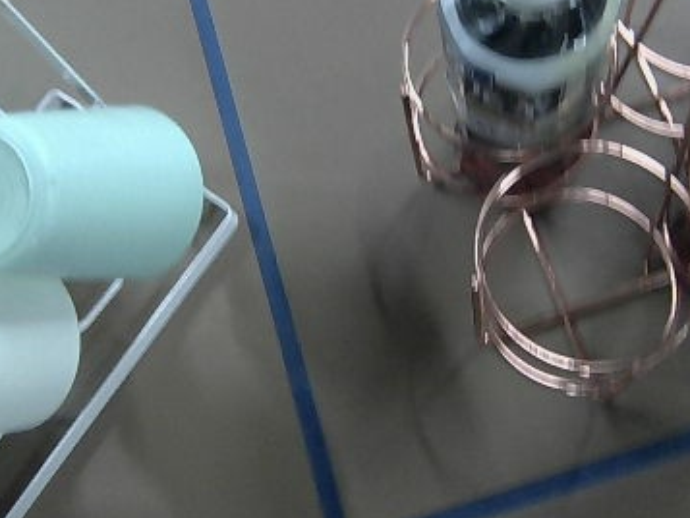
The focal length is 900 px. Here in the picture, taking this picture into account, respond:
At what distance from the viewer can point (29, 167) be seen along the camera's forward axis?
1.048ft

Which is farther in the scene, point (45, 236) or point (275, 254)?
point (275, 254)

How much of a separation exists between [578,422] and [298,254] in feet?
0.533

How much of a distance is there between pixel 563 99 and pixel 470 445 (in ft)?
0.629

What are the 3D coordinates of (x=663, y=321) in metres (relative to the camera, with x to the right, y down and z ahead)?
(0.155, 0.031, 0.434)

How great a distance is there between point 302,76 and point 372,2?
0.059 m

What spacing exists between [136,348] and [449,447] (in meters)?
0.164

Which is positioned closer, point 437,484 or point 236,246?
point 437,484

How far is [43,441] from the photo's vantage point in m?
0.465

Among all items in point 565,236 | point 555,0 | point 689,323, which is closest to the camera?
point 555,0

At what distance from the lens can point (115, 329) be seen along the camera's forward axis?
1.556 feet

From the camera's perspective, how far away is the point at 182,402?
46.1 centimetres

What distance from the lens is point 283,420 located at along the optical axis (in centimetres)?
45.1

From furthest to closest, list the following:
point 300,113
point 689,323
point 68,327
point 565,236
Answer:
point 300,113 > point 565,236 > point 689,323 > point 68,327

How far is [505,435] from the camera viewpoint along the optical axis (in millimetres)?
433

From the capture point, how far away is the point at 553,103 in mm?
311

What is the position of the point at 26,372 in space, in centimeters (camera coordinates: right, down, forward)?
(-12.1, 4.3, 35.2)

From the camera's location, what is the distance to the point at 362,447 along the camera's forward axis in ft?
1.451

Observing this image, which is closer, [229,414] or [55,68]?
[229,414]

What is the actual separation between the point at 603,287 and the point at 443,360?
0.286 ft

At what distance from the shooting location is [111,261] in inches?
14.16

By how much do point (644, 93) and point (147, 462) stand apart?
1.035 ft

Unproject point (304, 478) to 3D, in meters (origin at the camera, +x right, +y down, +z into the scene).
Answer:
(-0.019, 0.105, 0.443)
